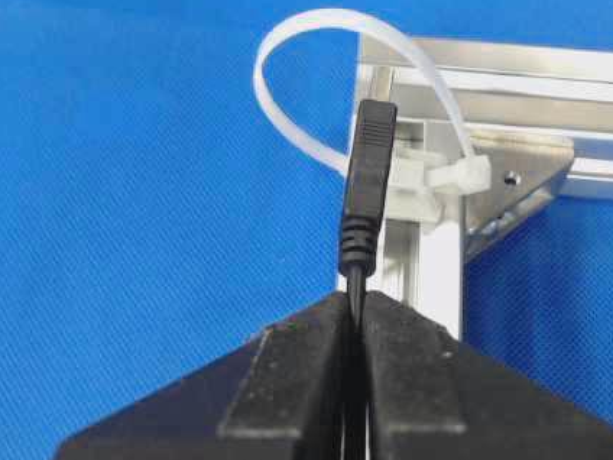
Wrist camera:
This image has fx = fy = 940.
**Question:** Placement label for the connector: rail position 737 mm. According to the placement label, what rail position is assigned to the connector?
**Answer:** 737 mm

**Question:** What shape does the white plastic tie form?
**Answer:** The white plastic tie forms a rounded loop.

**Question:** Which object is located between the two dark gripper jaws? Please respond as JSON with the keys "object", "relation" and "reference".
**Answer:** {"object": "black cable", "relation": "between", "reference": "gripper jaws"}

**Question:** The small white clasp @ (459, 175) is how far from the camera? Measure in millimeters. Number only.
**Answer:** 213

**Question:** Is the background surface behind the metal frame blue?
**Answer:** Yes, the background surface behind the metal frame is blue.

